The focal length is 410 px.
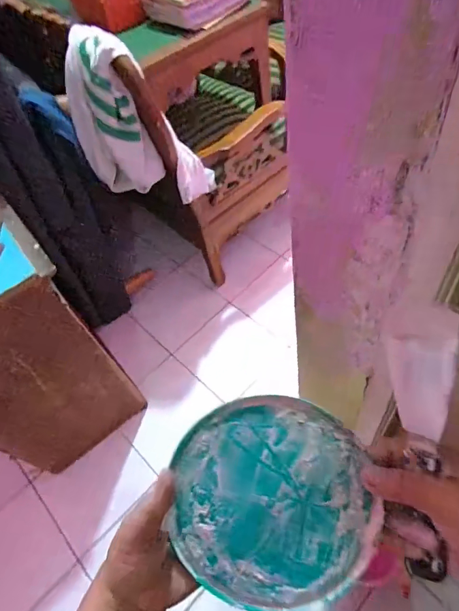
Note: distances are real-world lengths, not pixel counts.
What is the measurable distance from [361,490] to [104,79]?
957 mm

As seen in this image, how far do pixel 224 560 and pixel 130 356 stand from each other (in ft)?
4.064

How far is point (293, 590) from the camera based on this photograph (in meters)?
0.309

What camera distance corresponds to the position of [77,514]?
1281 millimetres

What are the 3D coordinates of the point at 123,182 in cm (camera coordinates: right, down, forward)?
(-29.0, -33.9, 112.3)

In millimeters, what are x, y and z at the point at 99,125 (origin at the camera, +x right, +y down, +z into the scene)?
(-312, -433, 984)

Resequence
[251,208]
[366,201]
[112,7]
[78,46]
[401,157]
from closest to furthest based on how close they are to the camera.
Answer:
[401,157] → [366,201] → [78,46] → [112,7] → [251,208]

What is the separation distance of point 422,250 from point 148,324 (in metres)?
1.236

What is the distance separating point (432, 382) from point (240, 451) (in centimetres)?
15.1

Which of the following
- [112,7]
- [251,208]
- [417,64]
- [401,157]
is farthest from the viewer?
[251,208]

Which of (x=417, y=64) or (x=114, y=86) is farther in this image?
(x=114, y=86)

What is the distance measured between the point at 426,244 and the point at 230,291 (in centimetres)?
116.6

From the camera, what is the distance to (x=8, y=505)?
123.5 cm

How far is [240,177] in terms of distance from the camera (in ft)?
4.326

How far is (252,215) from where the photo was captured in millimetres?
1430

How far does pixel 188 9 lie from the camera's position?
3.530 feet

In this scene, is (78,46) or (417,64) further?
(78,46)

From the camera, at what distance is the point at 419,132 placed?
0.309m

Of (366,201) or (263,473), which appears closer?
(263,473)

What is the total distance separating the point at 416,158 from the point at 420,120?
3.1 centimetres

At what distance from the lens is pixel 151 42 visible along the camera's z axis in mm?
1207

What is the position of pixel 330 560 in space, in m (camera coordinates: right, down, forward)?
(0.076, 0.192, 0.308)

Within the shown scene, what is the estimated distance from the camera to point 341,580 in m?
0.306
